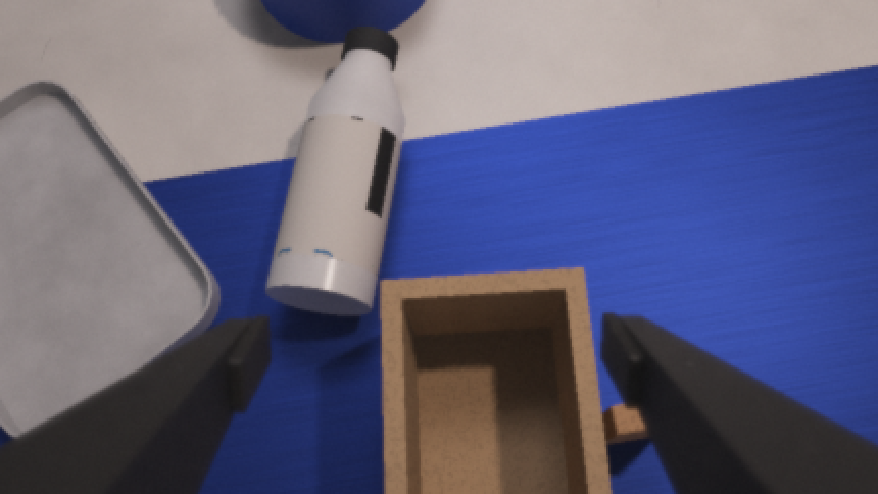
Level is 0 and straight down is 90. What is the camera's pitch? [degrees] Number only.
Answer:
71
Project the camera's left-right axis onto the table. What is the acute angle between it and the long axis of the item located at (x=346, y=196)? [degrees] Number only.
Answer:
82
